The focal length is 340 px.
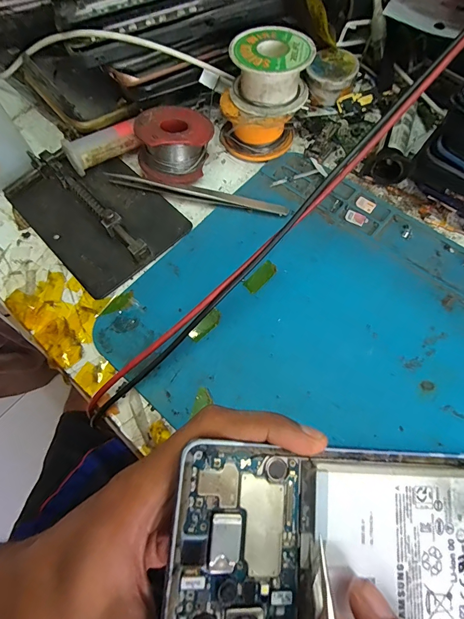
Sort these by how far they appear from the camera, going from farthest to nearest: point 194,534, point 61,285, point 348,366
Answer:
point 61,285
point 348,366
point 194,534

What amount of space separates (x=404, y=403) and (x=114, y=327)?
0.548 ft

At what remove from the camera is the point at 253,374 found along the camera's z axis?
0.628 feet

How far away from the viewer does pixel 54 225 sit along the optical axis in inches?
9.26

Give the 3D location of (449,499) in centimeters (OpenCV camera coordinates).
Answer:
(9.0, 7.9, 14.2)

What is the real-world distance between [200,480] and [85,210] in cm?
19.6

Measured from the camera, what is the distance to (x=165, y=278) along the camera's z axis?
0.21 meters

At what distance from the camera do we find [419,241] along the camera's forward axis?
222mm

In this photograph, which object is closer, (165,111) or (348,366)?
(348,366)

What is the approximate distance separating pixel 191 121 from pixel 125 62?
0.203 feet

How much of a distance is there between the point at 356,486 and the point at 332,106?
10.55 inches

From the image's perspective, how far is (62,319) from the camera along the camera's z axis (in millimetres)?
208

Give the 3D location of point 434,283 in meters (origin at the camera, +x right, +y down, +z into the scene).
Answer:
(0.124, -0.016, 0.211)

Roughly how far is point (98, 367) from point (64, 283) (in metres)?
0.06

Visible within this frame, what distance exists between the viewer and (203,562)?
4.63 inches

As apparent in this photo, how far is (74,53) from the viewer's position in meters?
0.23

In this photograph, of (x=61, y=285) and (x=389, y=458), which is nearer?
(x=389, y=458)

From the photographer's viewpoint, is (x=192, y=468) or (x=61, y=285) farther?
(x=61, y=285)

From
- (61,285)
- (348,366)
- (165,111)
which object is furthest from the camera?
(165,111)

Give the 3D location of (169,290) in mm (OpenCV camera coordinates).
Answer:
(-39, -12, 212)

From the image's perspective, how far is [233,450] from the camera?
0.416 ft

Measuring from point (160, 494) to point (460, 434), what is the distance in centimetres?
15.1

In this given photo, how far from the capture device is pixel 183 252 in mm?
223
